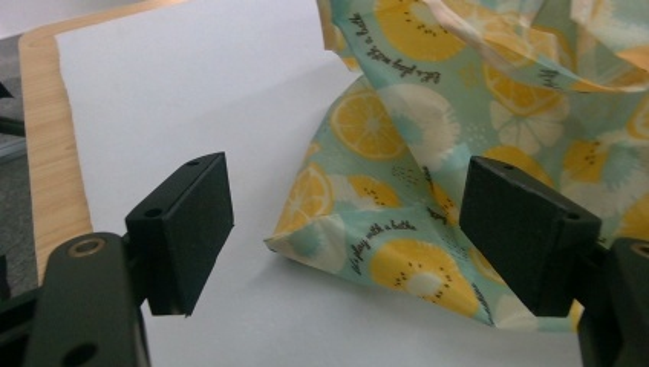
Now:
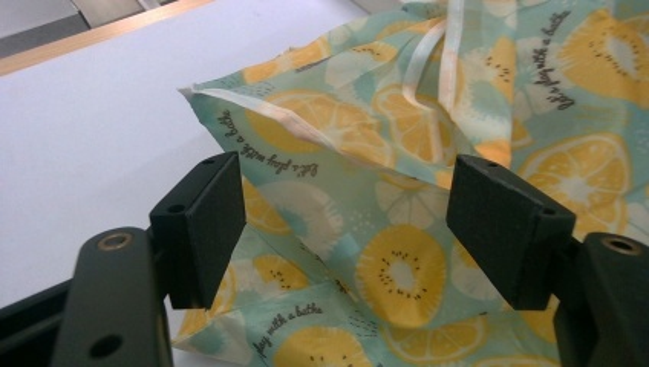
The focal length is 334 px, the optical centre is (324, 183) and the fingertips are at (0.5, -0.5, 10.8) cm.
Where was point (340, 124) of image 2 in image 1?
[481, 16]
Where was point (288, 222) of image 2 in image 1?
[402, 130]
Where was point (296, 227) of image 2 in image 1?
[410, 134]
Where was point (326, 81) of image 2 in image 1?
out of view
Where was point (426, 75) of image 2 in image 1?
out of view
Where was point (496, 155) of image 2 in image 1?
[643, 59]
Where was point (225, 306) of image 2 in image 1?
[324, 210]
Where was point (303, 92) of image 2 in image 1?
out of view
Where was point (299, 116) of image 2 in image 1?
[444, 4]
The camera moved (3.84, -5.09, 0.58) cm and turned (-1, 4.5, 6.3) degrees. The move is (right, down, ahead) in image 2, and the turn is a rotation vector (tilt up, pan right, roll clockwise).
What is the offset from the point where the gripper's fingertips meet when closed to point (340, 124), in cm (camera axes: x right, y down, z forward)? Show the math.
Match in image 1: (481, 16)
Lens distortion: small
With the camera's turn undone = (481, 16) rotated by (1, -4.5, -6.3) degrees = (432, -1)
Shift in y = -1 - 124 = -125 px
Pixels from centre = -1 - 183 = -184 px
Depth = (focal length * move down - pixels from centre * move ahead) / shift = (334 * (-5.09) - (-184) * 0.58) / (-125) = (-1700.06 - (-106.72)) / (-125) = -1593.34 / (-125) = 12.7 cm
Right of the camera = (x - centre x) * depth / focal length = (340 - 324) * 12.7 / 334 = 0.6 cm
Down from the camera = (y - centre y) * depth / focal length = (124 - 183) * 12.7 / 334 = -2.2 cm
From the fingertips = (right, down, depth) - fingertips = (0.6, -2.2, 12.7) - (0.5, -0.5, 10.8) = (0.1, -1.7, 1.9) cm
Between the fingers? no
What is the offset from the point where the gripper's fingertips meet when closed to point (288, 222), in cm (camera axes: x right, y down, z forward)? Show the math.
Match in image 1: (402, 130)
Lens distortion: small
With the camera's turn undone = (402, 130) rotated by (1, -4.5, -6.3) degrees = (369, 118)
Shift in y = 118 - 222 = -104 px
Pixels from centre = 118 - 183 = -65 px
Depth = (focal length * move down - pixels from centre * move ahead) / shift = (334 * (-5.09) - (-65) * 0.58) / (-104) = (-1700.06 - (-37.7)) / (-104) = -1662.36 / (-104) = 16.0 cm
Right of the camera = (x - centre x) * depth / focal length = (288 - 324) * 16.0 / 334 = -1.7 cm
Down from the camera = (y - centre y) * depth / focal length = (222 - 183) * 16.0 / 334 = 1.9 cm
From the fingertips = (right, down, depth) - fingertips = (-1.7, 1.9, 16.0) - (0.5, -0.5, 10.8) = (-2.2, 2.4, 5.2) cm
Between the fingers? no
